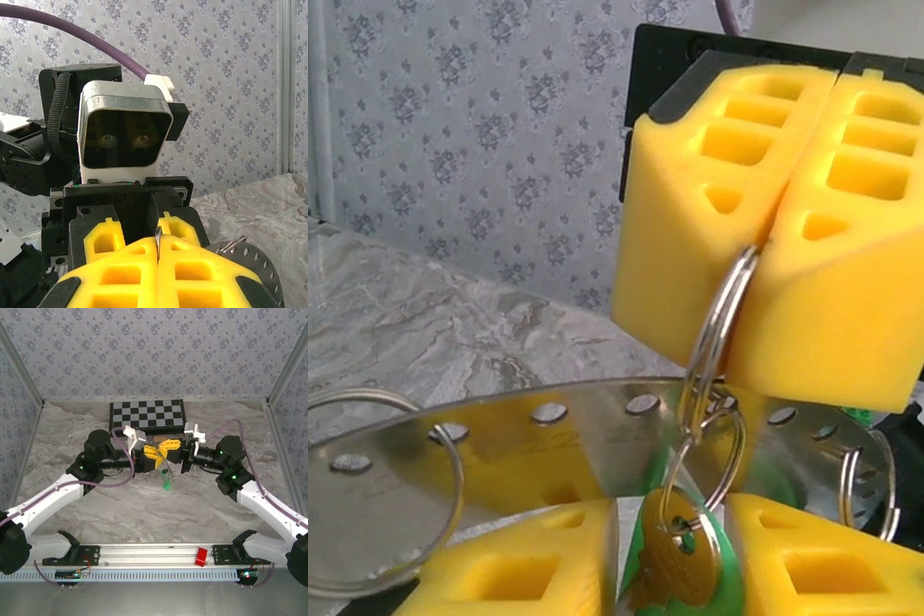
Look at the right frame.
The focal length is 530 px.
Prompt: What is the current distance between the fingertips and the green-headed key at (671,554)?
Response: That's about 1.3 centimetres.

